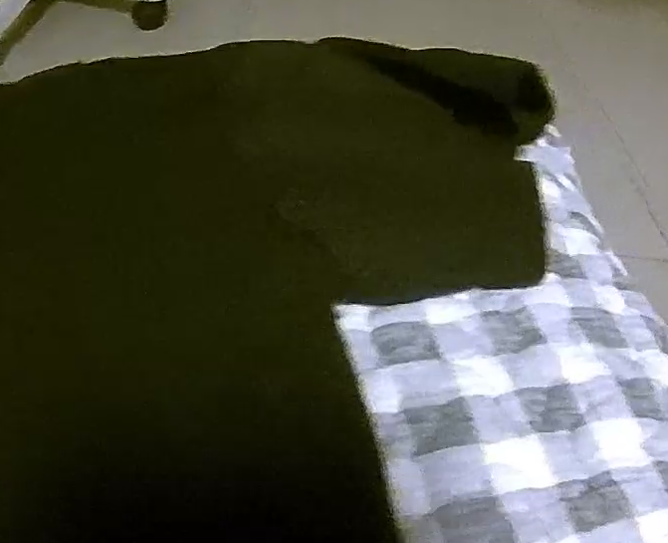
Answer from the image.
What's the distance to the spot at (39, 109) from the camera position in m? 0.312 meters
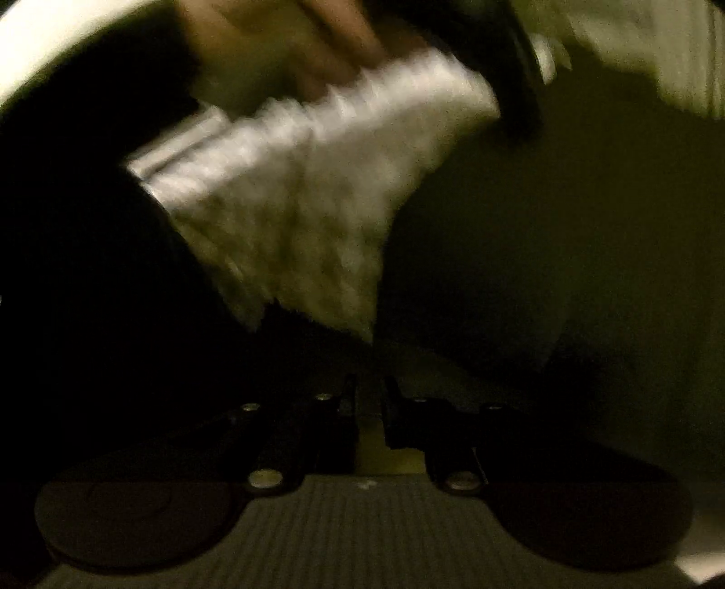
What's the distance to the spot at (461, 129) from the camera position in m? 0.219 meters
